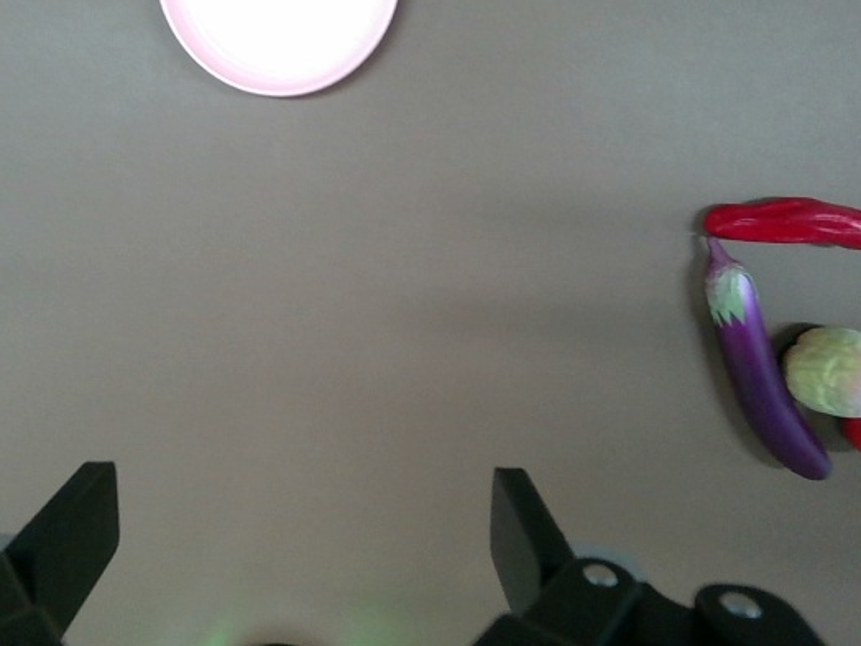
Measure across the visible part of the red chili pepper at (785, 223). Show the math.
Physical size ≈ 3.8 cm
Edge pixels: (784, 242), (788, 197)
Apparent size = sqrt((788 - 784)^2 + (242 - 197)^2) = 45 px
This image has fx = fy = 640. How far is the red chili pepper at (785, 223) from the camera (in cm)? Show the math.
Distance = focal length * physical size / apparent size = 640 * 3.8 / 45 = 54.0 cm
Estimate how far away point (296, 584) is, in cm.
65.7
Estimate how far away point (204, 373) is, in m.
0.613
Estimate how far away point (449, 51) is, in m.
0.540
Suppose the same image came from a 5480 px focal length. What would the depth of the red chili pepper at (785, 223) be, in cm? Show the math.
Distance = focal length * physical size / apparent size = 5480 * 3.8 / 45 = 462.8 cm
